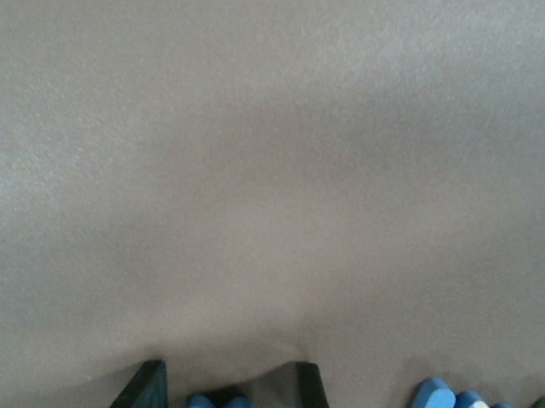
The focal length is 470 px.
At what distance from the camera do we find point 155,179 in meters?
0.143

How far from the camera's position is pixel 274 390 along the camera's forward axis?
0.154 m

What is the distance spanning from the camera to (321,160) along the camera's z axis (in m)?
0.147

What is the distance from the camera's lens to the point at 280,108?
144mm

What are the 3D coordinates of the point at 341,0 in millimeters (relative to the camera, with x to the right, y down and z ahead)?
(20, -60, 142)

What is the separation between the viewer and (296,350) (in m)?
0.153

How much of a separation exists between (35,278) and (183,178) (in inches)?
2.23

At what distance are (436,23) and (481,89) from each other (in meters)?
0.025

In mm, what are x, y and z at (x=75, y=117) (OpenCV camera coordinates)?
(-59, -26, 139)

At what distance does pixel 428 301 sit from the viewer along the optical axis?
0.509ft

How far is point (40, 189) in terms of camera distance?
141mm

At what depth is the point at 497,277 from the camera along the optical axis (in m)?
0.156

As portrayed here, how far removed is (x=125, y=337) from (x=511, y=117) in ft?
0.467

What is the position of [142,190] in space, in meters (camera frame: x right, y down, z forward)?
(-0.040, -0.004, 0.143)

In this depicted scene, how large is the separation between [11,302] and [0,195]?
0.034 metres

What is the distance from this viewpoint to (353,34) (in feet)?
0.472

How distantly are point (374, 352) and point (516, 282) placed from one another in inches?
2.09

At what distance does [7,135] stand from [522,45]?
16.0 cm
